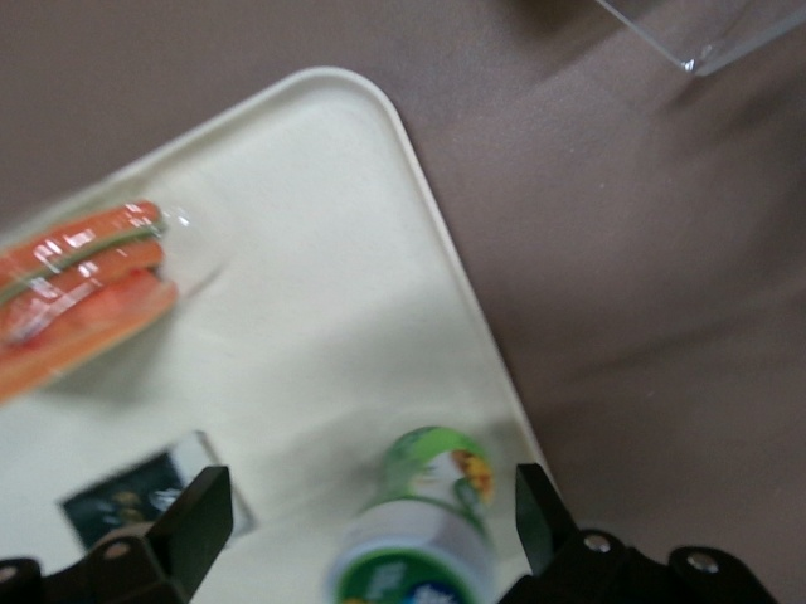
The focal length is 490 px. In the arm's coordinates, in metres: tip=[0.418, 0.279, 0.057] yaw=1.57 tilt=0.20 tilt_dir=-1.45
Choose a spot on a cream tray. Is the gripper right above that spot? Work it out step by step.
Cream tray: at (315, 253)
Where the gripper would land: (417, 397)
Offset right in the picture: about -0.045 m
Offset up in the picture: about 0.066 m
Picture right, in the arm's axes = (cos(yaw), sin(yaw)) = (cos(1.57), sin(1.57)) = (0.001, 1.000)
Picture up, in the arm's axes = (-sin(yaw), cos(yaw)) = (-1.000, 0.001)
Move = offset right * picture right + offset up * picture up = -0.045 * (0.001, 1.000) + 0.066 * (-1.000, 0.001) = (-0.066, -0.045) m
Target = tip + move = (0.418, 0.279) + (-0.066, -0.045) = (0.352, 0.234) m
Length of the move = sqrt((-0.066)^2 + (-0.045)^2) = 0.080 m
Lined up (within 0.02 m)? 0.080 >= 0.02, so no
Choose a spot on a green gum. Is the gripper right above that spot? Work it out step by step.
Green gum: at (423, 527)
Where the gripper would land: (417, 397)
Offset right in the picture: about 0.016 m
Offset up in the picture: about -0.015 m
Picture right, in the arm's axes = (cos(yaw), sin(yaw)) = (cos(1.57), sin(1.57)) = (0.001, 1.000)
Picture up, in the arm's axes = (-sin(yaw), cos(yaw)) = (-1.000, 0.001)
Move = offset right * picture right + offset up * picture up = 0.016 * (0.001, 1.000) + (-0.015) * (-1.000, 0.001) = (0.015, 0.016) m
Target = tip + move = (0.418, 0.279) + (0.015, 0.016) = (0.433, 0.295) m
Length of the move = sqrt(0.015^2 + 0.016^2) = 0.022 m
Lined up (within 0.02 m)? 0.022 >= 0.02, so no
